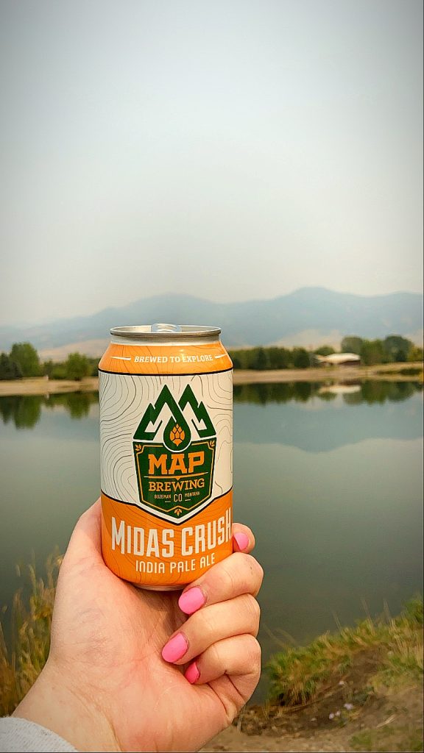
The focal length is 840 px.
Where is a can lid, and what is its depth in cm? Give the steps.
Pixel: (164, 332)
Edges: (110, 332), (220, 331)
Size in pixels = sqrt((220 - 110)^2 + (332 - 331)^2) = 110 px
Physical size ≈ 5.3 cm
Depth = focal length * physical size / size in pixels = 840 * 5.3 / 110 = 40.5 cm
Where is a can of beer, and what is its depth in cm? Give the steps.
Pixel: (164, 452)
Edges: (164, 588), (167, 323)
Size in pixels = sqrt((167 - 164)^2 + (588 - 323)^2) = 265 px
Physical size ≈ 12.5 cm
Depth = focal length * physical size / size in pixels = 840 * 12.5 / 265 = 39.6 cm
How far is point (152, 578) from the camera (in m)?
0.398
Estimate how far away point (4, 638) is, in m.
0.585
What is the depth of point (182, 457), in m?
0.393
